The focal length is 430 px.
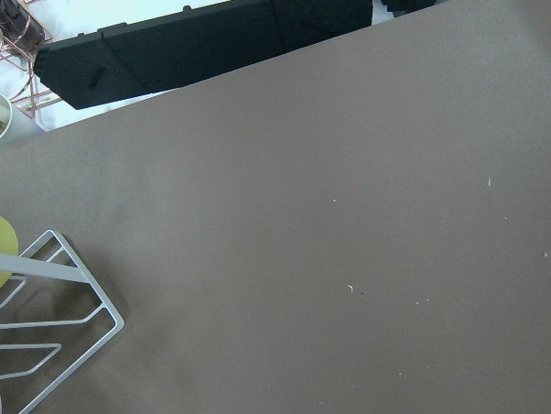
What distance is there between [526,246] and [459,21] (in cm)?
24.6

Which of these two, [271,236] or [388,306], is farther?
[271,236]

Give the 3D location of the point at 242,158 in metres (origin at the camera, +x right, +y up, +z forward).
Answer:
(-0.035, 0.051, 0.452)

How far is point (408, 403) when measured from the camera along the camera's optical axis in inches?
14.42

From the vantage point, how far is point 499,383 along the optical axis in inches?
14.12

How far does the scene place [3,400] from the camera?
425 millimetres

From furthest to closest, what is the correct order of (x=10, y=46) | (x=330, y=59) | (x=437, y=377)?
(x=10, y=46)
(x=330, y=59)
(x=437, y=377)

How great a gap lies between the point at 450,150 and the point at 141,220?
1.062 feet

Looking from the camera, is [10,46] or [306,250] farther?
[10,46]

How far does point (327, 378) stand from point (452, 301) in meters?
0.133

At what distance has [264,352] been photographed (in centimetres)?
39.7

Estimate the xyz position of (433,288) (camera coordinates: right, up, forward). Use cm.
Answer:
(14.4, -7.5, 38.7)

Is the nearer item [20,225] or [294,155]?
[294,155]

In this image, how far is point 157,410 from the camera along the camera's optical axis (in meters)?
0.399

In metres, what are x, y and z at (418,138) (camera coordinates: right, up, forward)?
(0.144, 0.068, 0.426)

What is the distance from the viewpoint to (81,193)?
0.472 m

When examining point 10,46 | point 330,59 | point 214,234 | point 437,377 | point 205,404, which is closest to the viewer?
point 437,377

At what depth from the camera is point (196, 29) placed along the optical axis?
0.466 m

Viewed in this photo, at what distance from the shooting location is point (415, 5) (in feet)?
1.756

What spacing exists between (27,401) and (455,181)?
472mm

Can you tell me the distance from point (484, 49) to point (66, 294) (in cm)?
50.3

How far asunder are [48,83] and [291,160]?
0.318m

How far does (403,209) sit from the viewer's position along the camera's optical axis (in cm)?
41.0
